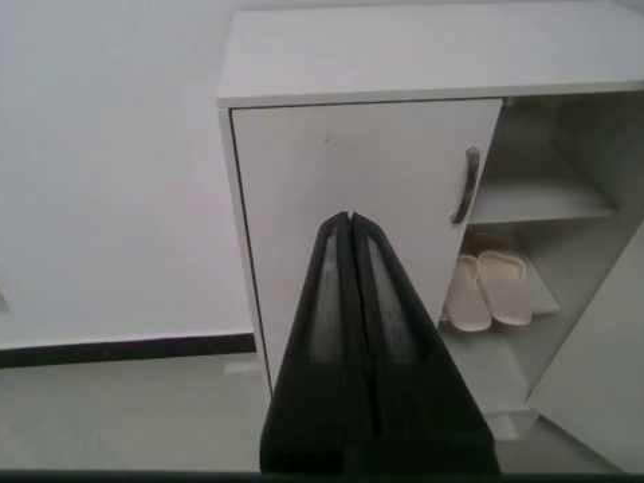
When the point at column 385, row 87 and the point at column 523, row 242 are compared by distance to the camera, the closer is the point at column 385, row 87.
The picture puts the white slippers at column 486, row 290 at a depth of 74 cm.
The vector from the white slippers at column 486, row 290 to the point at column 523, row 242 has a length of 17 cm.
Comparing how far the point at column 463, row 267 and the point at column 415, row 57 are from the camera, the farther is the point at column 463, row 267.
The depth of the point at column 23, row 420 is 93 cm.
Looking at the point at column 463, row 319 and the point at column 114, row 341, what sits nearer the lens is the point at column 463, row 319.
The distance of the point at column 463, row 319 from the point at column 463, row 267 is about 11 cm.
